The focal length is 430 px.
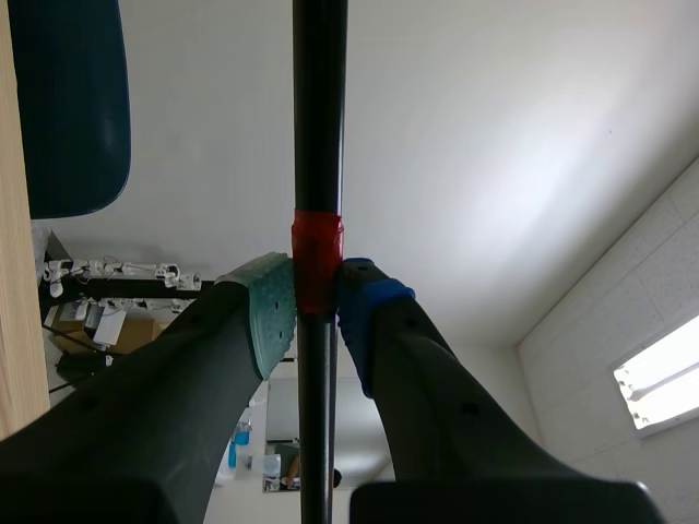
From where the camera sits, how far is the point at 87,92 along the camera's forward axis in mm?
598

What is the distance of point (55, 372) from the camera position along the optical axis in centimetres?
201.0

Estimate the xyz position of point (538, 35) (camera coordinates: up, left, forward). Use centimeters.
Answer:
(62.5, -51.0, 117.6)

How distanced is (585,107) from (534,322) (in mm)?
1588

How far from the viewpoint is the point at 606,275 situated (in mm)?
2054

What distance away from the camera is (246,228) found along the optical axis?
5.936 ft

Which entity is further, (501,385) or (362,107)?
(501,385)

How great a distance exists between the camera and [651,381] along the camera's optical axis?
176.7 centimetres

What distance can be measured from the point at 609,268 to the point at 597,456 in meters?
0.94

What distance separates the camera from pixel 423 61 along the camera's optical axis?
1.23 m

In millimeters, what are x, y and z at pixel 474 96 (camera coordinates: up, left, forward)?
(509, -370, 1325)

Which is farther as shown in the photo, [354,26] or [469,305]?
[469,305]

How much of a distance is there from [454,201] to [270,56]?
0.89 metres

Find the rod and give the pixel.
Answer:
(319,131)

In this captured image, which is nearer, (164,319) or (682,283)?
(682,283)

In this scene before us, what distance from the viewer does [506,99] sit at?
4.404 feet

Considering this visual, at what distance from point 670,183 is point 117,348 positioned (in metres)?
2.66

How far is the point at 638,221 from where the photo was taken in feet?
6.09
